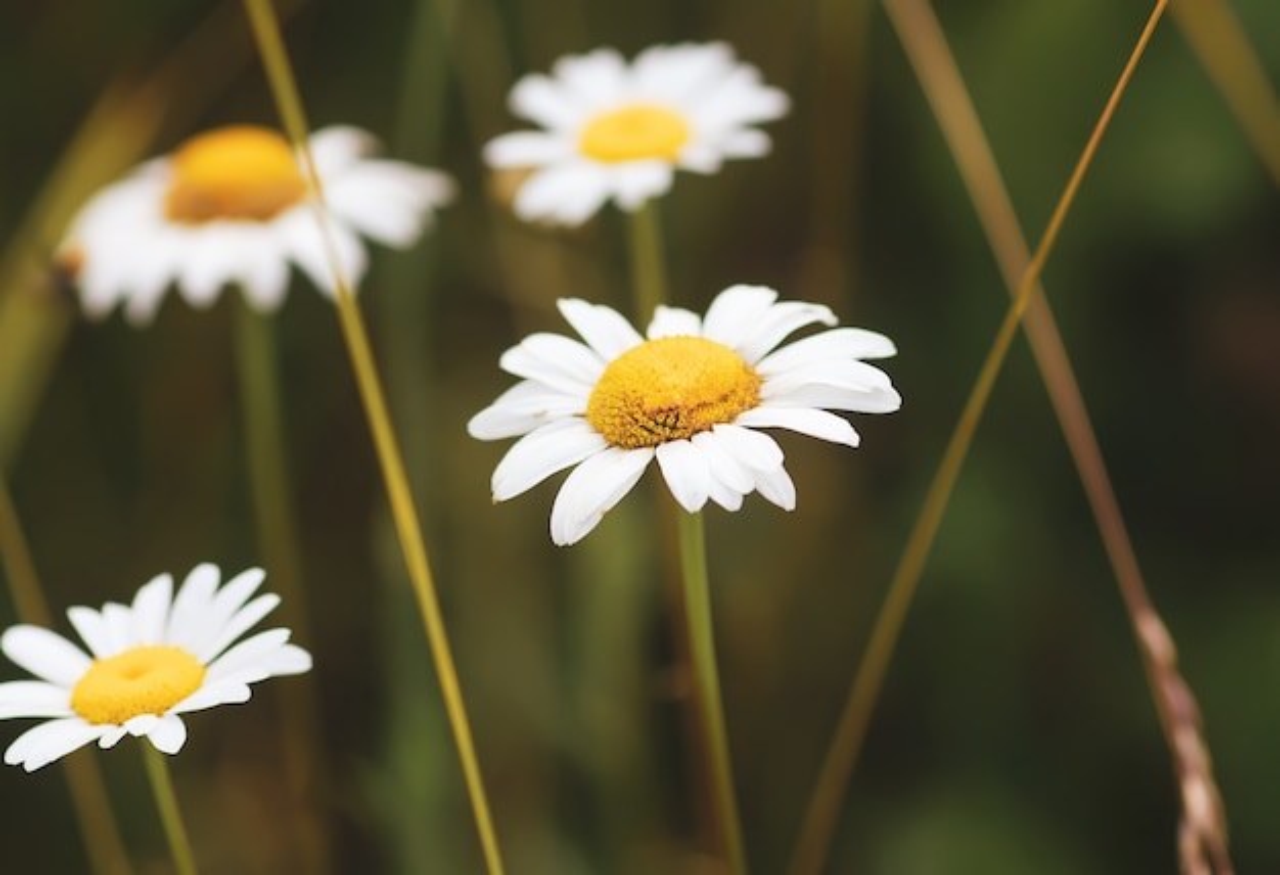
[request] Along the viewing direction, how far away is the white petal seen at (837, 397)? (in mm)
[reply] 216 mm.
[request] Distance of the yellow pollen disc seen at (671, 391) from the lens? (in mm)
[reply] The yellow pollen disc seen at (671, 391) sits about 219 mm away.
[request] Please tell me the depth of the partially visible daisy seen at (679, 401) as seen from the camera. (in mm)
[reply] Roughly 219 mm.
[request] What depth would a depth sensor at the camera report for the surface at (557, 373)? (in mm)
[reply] Somewhere near 233 mm.
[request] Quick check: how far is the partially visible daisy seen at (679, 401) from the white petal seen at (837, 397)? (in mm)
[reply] Approximately 15 mm.
